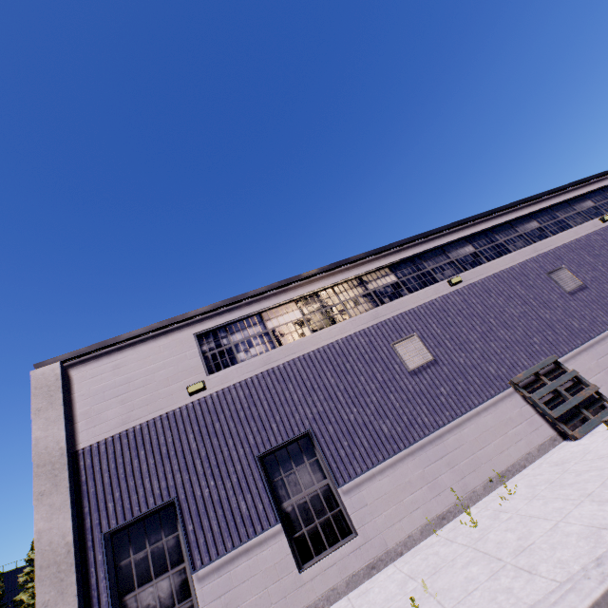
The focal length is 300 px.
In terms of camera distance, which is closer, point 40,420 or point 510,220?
point 40,420

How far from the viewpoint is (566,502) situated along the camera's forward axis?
202 inches

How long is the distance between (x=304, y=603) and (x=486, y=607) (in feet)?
13.5

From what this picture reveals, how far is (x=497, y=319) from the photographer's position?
34.0 feet

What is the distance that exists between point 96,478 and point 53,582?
1.81 m

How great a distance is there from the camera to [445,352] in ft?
31.3

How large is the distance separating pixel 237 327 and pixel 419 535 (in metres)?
7.15

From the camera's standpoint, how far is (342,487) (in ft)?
24.2

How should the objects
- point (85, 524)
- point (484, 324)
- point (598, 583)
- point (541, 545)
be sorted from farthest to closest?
point (484, 324) → point (85, 524) → point (541, 545) → point (598, 583)

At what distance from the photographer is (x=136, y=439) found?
7.64 metres

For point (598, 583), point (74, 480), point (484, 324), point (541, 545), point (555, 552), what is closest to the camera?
point (598, 583)

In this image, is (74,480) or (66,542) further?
(74,480)

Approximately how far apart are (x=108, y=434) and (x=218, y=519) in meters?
3.47

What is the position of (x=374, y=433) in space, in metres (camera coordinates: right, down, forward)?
(1.89, 3.46, 8.10)

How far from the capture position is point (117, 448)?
7.50m

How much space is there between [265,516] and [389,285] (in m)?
7.94

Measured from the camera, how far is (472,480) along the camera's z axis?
7.66m

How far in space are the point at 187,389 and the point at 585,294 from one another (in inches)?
559

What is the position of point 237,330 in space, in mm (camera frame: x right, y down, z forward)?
(-2126, 829, 9648)

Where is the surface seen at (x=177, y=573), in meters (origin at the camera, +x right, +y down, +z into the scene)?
(-2.69, 5.71, 6.45)

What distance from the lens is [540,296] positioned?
1105cm

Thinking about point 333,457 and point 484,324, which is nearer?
point 333,457

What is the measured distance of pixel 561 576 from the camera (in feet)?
11.7
